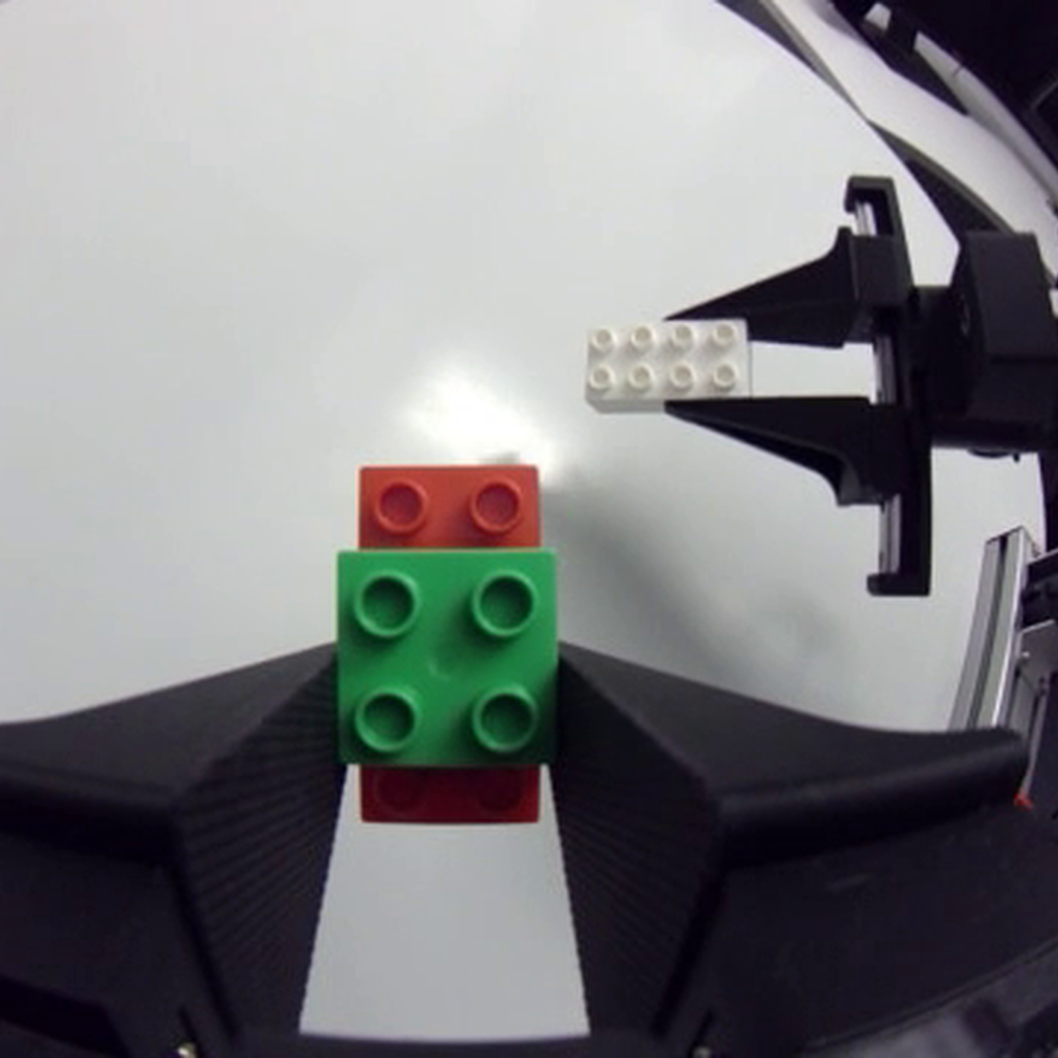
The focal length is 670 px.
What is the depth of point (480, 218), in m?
0.357
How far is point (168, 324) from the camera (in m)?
0.284
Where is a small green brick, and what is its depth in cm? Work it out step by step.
Location: (445, 612)
Edge pixels: (339, 658), (556, 658)
Size in pixels = 556 - 339 = 217 px
True size ≈ 3.2 cm
Depth = focal length × true size / size in pixels = 670 × 3.2 / 217 = 9.9 cm
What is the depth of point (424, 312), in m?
0.322
